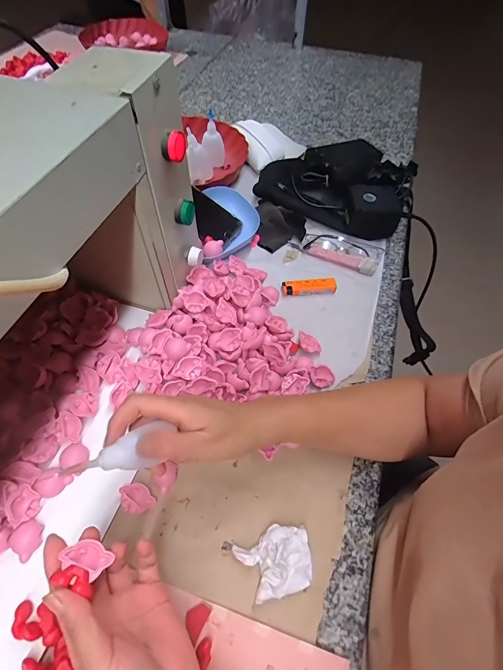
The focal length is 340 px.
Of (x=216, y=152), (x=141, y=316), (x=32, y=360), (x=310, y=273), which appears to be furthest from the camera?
(x=216, y=152)

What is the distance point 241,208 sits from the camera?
58.1 centimetres

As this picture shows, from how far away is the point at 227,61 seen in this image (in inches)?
42.90

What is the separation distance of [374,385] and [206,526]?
0.762 feet

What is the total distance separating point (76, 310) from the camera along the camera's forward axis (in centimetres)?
45.1

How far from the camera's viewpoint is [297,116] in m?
0.87

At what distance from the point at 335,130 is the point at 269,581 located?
911 mm

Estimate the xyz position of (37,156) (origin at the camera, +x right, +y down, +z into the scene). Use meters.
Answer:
(-0.140, -0.117, 0.225)

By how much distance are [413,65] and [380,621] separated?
136.9 cm

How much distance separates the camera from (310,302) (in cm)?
51.2

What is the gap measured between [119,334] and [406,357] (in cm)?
50.5

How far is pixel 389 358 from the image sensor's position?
0.47m

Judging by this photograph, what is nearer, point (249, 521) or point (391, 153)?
point (249, 521)

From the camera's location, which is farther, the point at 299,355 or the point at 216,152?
the point at 216,152

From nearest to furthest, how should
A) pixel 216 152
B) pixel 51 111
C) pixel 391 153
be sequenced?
pixel 51 111 < pixel 216 152 < pixel 391 153

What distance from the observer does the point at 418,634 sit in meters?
0.25

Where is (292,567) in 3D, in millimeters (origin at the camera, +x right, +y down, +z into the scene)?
(40, 225, 331)

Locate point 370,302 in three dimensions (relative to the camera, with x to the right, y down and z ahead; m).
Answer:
(0.182, -0.050, 0.523)

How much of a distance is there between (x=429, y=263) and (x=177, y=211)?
1.572 ft

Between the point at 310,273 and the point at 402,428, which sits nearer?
the point at 402,428

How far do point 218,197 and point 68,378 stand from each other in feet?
1.21

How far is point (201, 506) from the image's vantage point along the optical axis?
14.37 inches

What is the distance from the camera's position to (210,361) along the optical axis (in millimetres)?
440
